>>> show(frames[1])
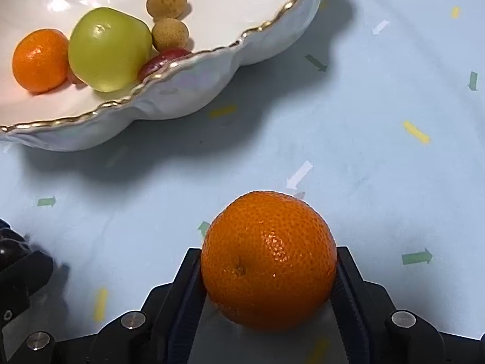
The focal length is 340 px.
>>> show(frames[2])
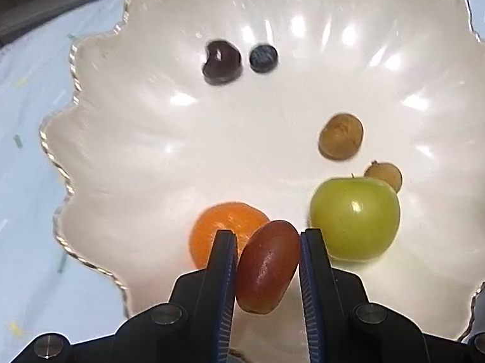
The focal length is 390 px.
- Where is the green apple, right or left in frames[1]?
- left
